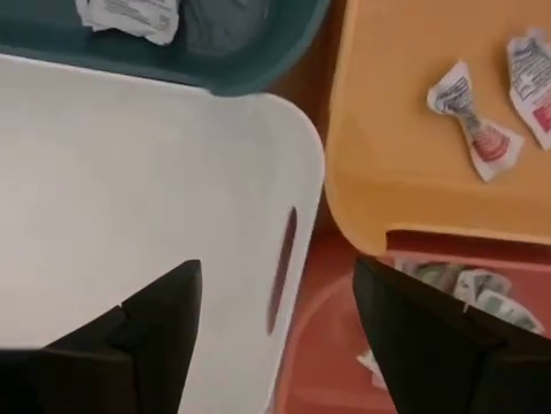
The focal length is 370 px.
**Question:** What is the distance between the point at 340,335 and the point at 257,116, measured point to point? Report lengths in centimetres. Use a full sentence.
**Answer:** As the crow flies, the point at 340,335 to the point at 257,116 is 13.8 cm.

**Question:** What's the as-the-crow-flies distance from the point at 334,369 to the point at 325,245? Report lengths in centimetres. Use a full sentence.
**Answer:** A string stretched from the point at 334,369 to the point at 325,245 would measure 9.3 cm.

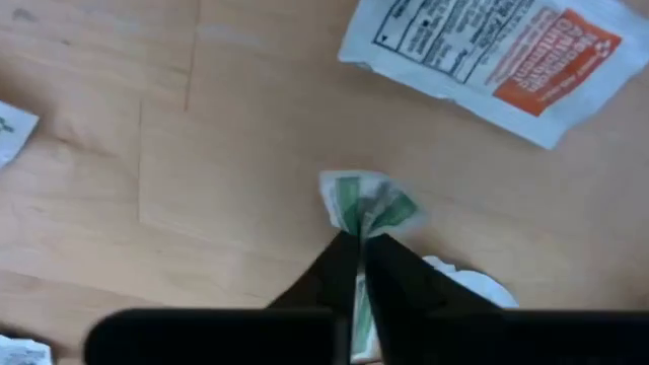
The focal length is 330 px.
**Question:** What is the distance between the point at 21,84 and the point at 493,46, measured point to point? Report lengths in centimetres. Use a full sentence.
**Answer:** As the crow flies, the point at 21,84 to the point at 493,46 is 11.3 cm.

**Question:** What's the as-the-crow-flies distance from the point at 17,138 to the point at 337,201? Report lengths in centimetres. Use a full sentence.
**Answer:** A string stretched from the point at 17,138 to the point at 337,201 would measure 9.2 cm.

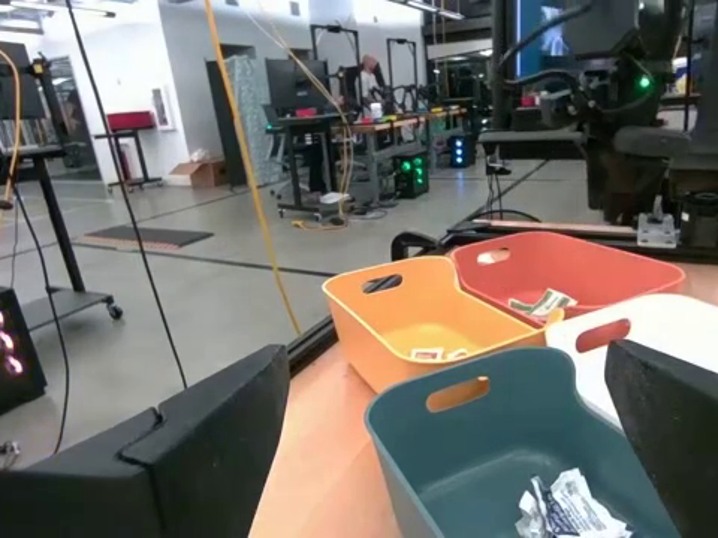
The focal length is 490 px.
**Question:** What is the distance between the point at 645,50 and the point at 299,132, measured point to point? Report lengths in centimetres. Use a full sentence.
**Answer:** As the crow flies, the point at 645,50 to the point at 299,132 is 365.8 cm.

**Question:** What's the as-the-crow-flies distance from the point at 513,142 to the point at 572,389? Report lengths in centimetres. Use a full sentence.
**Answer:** A string stretched from the point at 513,142 to the point at 572,389 would measure 66.8 cm.

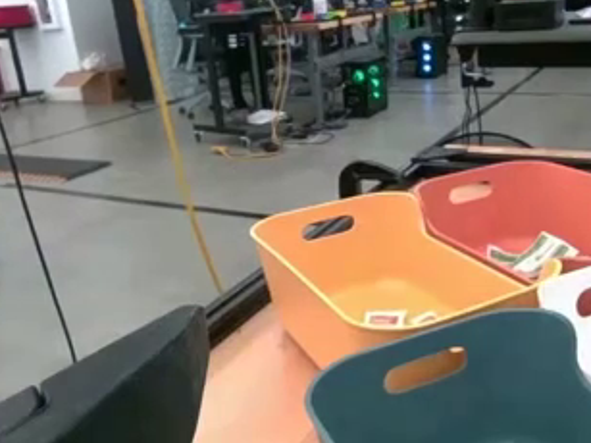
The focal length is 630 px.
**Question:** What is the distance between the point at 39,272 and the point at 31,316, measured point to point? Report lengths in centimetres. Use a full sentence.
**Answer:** As the crow flies, the point at 39,272 to the point at 31,316 is 35.1 cm.

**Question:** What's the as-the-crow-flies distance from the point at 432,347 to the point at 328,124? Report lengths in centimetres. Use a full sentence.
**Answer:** A string stretched from the point at 432,347 to the point at 328,124 would measure 364.1 cm.

